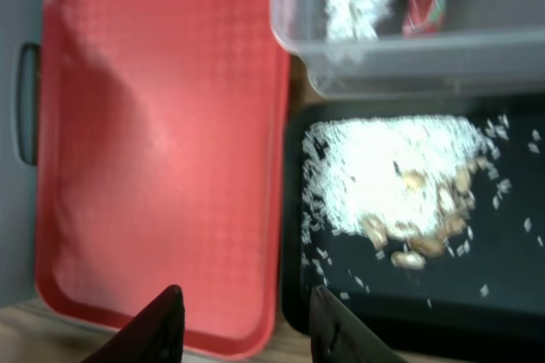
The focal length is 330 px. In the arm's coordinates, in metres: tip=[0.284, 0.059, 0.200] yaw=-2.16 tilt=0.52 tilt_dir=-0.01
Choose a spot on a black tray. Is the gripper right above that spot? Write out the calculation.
Black tray: at (506, 326)
Where the gripper would land: (317, 221)
Offset right in the image: about 0.143 m
Offset up in the image: about -0.073 m
Image right, in the arm's axes = (cos(yaw), sin(yaw)) = (cos(-2.16), sin(-2.16)) = (-0.556, -0.831)
Image up, in the arm's axes = (-sin(yaw), cos(yaw)) = (0.831, -0.556)
Move = offset right * image right + offset up * image up = 0.143 * (-0.556, -0.831) + (-0.073) * (0.831, -0.556) = (-0.140, -0.078) m
New position = tip + move = (0.284, 0.059) + (-0.140, -0.078) = (0.144, -0.019) m
Distance to move = sqrt((-0.140)^2 + (-0.078)^2) = 0.160 m
Lined up (within 0.02 m)? 0.160 >= 0.02, so no
